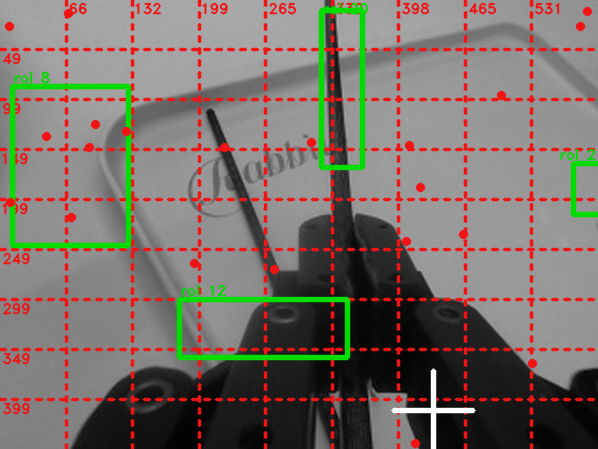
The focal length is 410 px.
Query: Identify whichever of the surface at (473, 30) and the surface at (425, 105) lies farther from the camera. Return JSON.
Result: {"result": "surface at (473, 30)"}
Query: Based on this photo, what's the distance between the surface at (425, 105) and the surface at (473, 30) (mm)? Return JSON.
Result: {"result_mm": 112}
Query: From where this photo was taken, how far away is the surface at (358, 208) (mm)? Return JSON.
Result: {"result_mm": 211}
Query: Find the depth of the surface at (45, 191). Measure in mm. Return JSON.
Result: {"result_mm": 171}
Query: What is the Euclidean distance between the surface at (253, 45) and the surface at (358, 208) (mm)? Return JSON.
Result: {"result_mm": 129}
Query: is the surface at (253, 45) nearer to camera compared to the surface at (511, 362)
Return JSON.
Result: {"result": false}
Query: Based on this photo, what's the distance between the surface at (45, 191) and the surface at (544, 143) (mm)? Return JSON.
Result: {"result_mm": 312}
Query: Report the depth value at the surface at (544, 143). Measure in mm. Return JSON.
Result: {"result_mm": 290}
